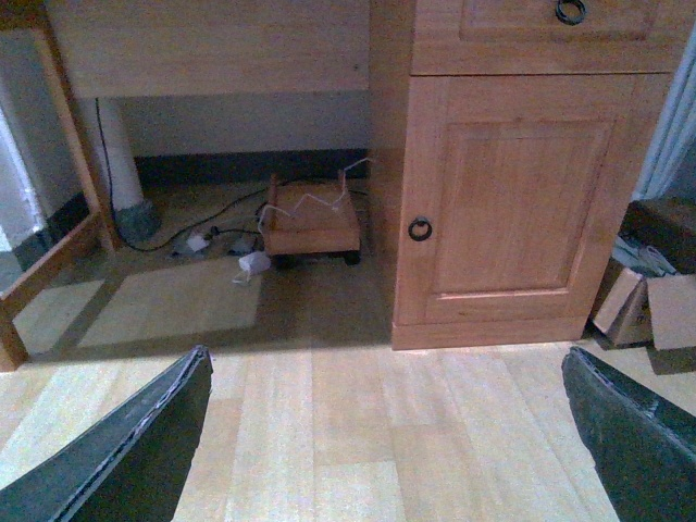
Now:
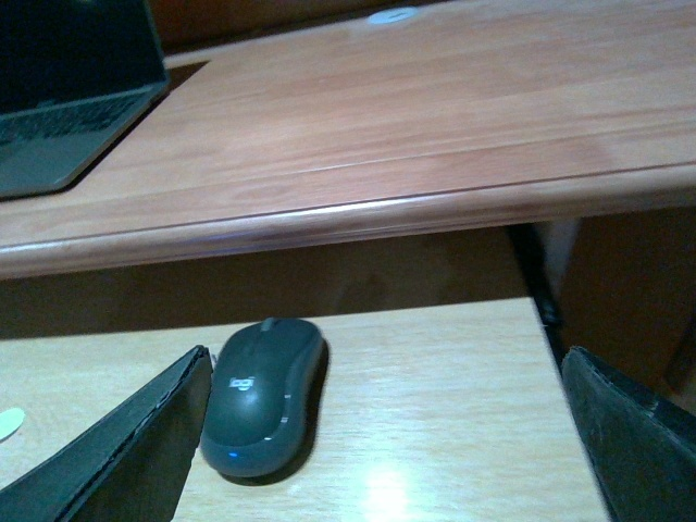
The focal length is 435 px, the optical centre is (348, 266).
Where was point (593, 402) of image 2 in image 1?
on the gripper
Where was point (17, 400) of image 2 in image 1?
out of view
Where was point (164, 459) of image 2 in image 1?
on the gripper
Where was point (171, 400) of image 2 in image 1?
on the gripper
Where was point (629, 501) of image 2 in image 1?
on the gripper
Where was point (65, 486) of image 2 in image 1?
on the gripper
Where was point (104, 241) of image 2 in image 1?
out of view
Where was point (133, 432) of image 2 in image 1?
on the gripper
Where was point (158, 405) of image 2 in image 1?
on the gripper
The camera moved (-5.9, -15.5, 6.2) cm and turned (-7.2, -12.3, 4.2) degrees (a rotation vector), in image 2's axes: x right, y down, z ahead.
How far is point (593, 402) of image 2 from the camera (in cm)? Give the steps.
Same point in image 1: it moves with the camera, so can't triangulate
Depth by eye ≈ 8.9 cm
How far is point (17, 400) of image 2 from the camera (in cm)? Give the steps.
Same point in image 1: out of view, so can't triangulate
Depth by eye ≈ 28.6 cm
